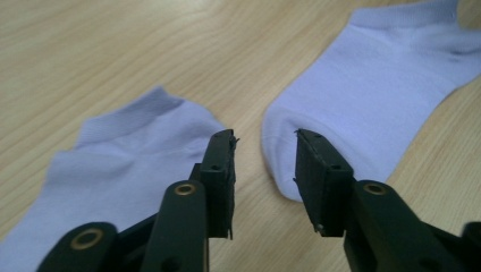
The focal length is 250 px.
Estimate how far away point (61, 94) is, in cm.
17.6
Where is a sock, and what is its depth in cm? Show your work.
Pixel: (402, 57)
Edges: (322, 55), (413, 137)
Apparent size = √((413 − 322)² + (137 − 55)²) = 122 px
True size ≈ 8.2 cm
Distance from the camera = focal length × true size / apparent size = 250 × 8.2 / 122 = 16.8 cm
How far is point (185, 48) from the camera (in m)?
0.190
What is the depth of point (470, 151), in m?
0.151
